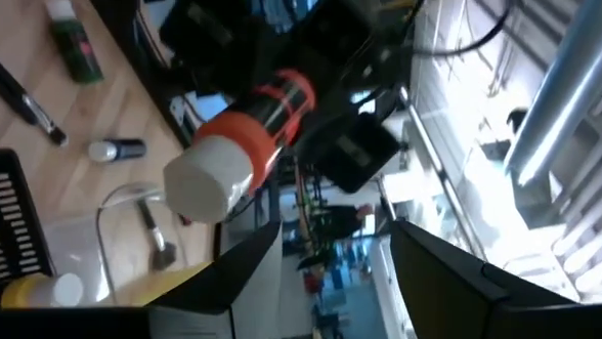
Q: Break down the path from the hand to the black basket at (17, 249) into its three gripper-frame parts.
[A] right by 0.266 m / up by 0.098 m / forward by 0.150 m [B] right by 0.266 m / down by 0.098 m / forward by 0.150 m [C] left by 0.266 m / down by 0.098 m / forward by 0.150 m [D] left by 0.266 m / up by 0.098 m / forward by 0.150 m
A: C
Q: Break down the path from the hand to the orange-and-black tube into its three gripper-frame parts.
[A] right by 0.035 m / up by 0.029 m / forward by 0.049 m [B] left by 0.035 m / down by 0.029 m / forward by 0.049 m [C] right by 0.035 m / down by 0.029 m / forward by 0.049 m [D] left by 0.035 m / up by 0.029 m / forward by 0.049 m
A: D
